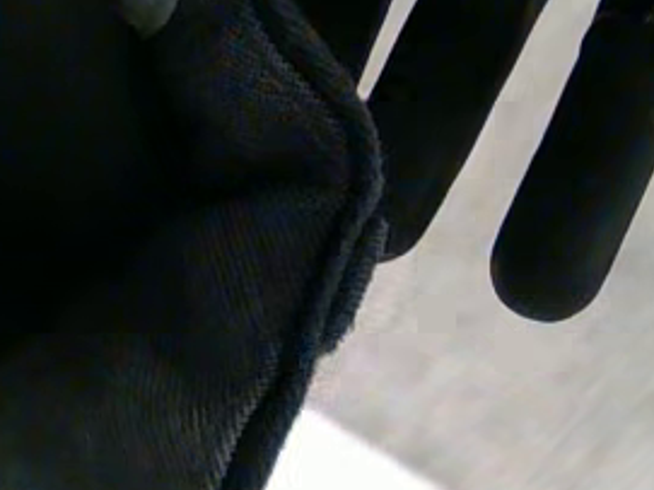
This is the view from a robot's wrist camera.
Distance from point (x=539, y=339) to point (x=536, y=462)? Measure in centimeters. Just the number. 6.9
Depth to point (x=539, y=339), please. Measure in centimeters. Just the number. 52.2
how far away is point (x=493, y=421) from the camera in this shot
Measure in centimeters. Just the number. 53.0
Estimate the distance between the camera and point (x=433, y=467). Measure in centimeters. Just the number. 53.9
More than 30cm between the camera and point (x=536, y=462)? Write 1 for yes and 0 for no. 1
distance camera point (x=563, y=20)
Measure in centimeters. Just the number. 50.4
